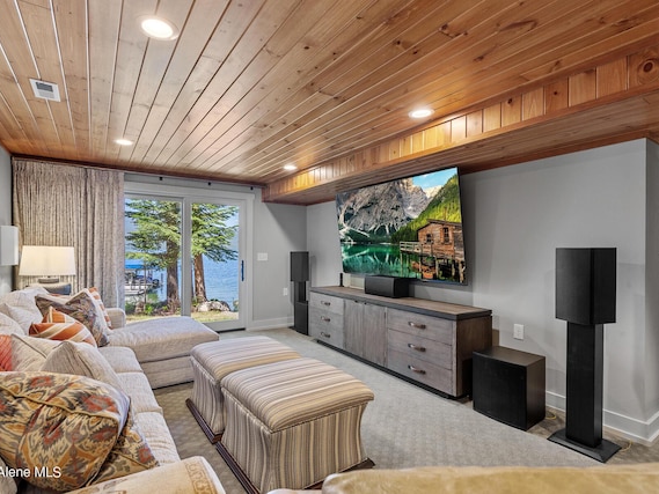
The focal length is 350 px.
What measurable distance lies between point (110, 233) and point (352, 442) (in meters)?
3.90

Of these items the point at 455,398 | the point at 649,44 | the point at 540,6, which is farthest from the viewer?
the point at 455,398

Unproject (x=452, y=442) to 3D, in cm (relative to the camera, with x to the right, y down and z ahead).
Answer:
(82, 132, 238)

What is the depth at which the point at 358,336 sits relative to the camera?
4045 mm

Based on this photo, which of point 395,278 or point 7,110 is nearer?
point 7,110

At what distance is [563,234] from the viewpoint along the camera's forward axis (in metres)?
2.85

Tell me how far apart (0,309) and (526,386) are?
3.64 metres

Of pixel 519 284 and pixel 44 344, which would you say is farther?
pixel 519 284

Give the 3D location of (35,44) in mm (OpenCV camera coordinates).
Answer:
(-1440, -991, 1645)

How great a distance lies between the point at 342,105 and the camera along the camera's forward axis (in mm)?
2401

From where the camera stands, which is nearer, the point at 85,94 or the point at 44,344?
the point at 44,344

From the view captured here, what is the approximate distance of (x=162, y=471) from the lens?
1.01 m

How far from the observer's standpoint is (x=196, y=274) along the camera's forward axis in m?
5.10

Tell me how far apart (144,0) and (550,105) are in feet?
7.03

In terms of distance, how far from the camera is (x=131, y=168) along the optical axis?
4383 mm

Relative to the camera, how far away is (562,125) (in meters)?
2.19

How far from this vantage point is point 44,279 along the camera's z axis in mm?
3773

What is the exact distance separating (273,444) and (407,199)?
2.70 meters

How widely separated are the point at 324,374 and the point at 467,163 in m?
2.29

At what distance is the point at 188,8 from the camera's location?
141 centimetres

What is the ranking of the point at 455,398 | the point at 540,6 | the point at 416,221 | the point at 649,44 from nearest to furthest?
the point at 540,6, the point at 649,44, the point at 455,398, the point at 416,221

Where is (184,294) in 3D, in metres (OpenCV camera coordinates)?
(-2.10, 0.69, 4.95)

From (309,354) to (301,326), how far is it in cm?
107
